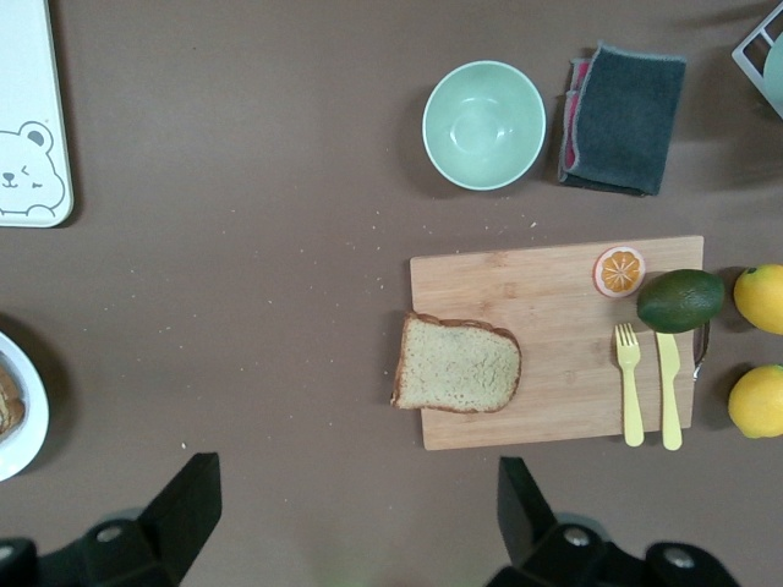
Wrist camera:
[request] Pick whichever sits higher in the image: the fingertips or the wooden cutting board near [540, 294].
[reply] In the image, the wooden cutting board near [540, 294] appears higher than the fingertips.
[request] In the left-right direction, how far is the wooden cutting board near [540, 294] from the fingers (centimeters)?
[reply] From here, 18.0 cm to the right.
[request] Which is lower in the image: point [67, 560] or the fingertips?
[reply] Point [67, 560] is lower in the image.
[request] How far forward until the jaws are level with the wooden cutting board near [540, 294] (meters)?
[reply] About 0.378 m.
